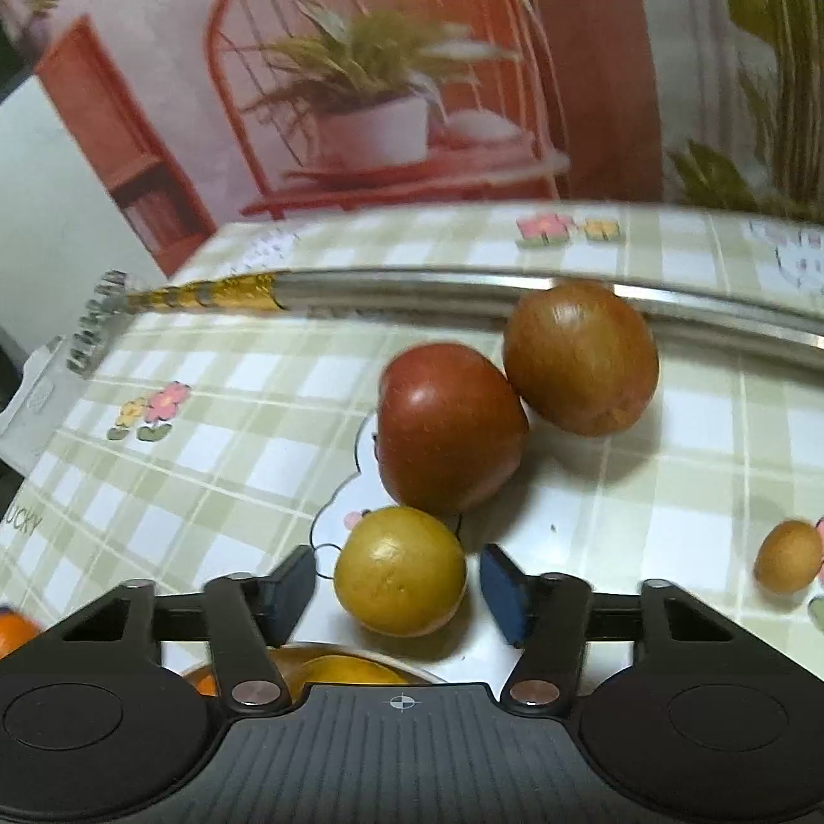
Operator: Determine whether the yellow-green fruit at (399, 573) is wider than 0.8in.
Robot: yes
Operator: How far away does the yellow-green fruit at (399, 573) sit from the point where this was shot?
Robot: 5.8in
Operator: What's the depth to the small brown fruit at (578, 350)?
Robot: 6.2in
